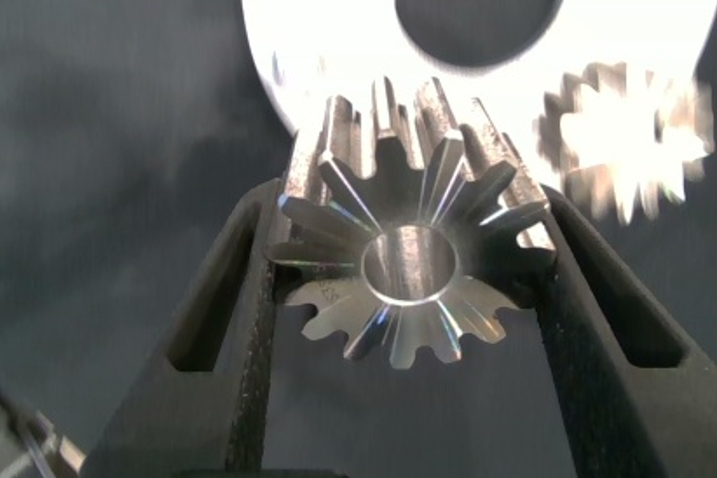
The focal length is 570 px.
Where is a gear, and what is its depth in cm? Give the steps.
Location: (414, 203)
Opposite edges: (288, 304), (515, 152)
Span in pixels = sqrt((515 - 288)^2 + (304 - 152)^2) = 273 px
Actual span: about 4.7 cm
Depth = focal length * actual span / span in pixels = 570 * 4.7 / 273 = 9.8 cm
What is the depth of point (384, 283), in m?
0.101
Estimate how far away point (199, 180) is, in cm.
19.3
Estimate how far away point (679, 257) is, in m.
0.205
